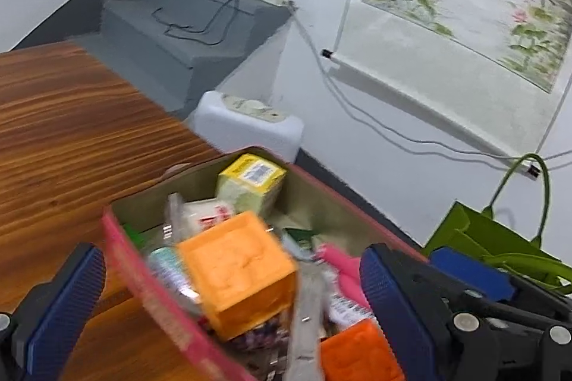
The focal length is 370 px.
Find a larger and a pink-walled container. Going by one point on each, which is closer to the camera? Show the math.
Larger: at (234, 277), depth ≈ 19.8 cm
Pink-walled container: at (160, 308), depth ≈ 22.2 cm
Compare the depths: 19.8 < 22.2
Closer: larger
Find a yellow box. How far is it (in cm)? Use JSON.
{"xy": [251, 183], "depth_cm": 32.0}
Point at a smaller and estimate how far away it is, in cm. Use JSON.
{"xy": [358, 372], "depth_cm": 18.1}
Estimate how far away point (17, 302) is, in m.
0.23
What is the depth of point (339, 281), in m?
0.28
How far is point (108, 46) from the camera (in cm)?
172.4
